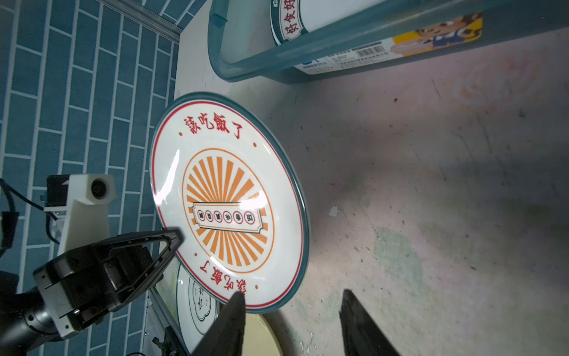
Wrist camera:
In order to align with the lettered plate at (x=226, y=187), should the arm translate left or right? left
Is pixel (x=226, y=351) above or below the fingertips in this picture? below
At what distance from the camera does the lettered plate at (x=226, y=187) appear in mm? approximately 166mm
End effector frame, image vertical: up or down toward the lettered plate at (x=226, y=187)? up
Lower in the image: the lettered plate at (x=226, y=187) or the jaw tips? the jaw tips
